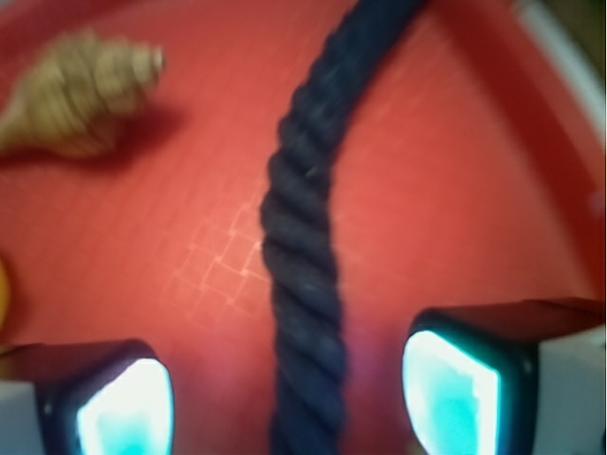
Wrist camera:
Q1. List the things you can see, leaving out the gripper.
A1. rope, seashell, red tray, yellow object

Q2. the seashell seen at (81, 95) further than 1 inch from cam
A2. yes

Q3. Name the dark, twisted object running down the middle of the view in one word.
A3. Rope

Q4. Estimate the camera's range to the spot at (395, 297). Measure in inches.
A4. 3.2 inches

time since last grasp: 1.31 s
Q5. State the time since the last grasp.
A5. 1.31 s

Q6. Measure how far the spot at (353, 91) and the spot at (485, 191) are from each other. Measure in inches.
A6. 1.9 inches

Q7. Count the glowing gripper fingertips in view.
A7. two

